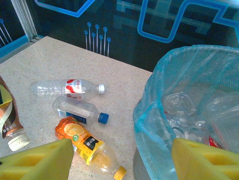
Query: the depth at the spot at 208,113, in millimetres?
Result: 261 millimetres.
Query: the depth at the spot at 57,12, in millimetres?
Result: 618 millimetres.
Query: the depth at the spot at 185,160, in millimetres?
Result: 76 millimetres.
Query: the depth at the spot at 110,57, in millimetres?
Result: 665 millimetres.
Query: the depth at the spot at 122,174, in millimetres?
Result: 322 millimetres.
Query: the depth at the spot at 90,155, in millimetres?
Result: 329 millimetres.
